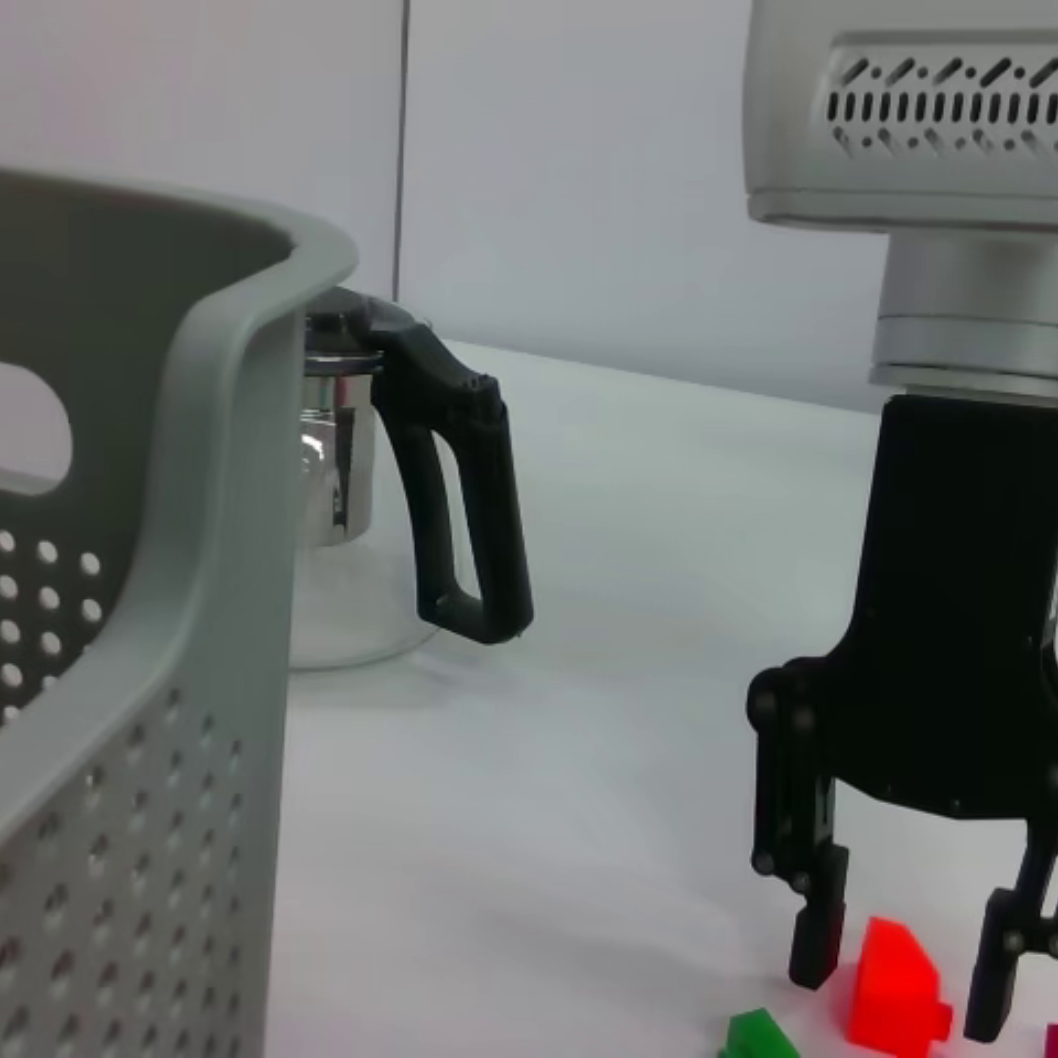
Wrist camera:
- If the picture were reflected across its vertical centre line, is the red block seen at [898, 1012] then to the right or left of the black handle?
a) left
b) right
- a) left
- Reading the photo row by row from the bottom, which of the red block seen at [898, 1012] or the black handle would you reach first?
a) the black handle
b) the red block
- b) the red block
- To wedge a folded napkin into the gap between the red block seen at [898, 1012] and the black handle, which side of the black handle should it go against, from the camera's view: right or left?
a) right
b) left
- a) right
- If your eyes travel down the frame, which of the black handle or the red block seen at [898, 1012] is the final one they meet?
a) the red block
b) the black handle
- a) the red block
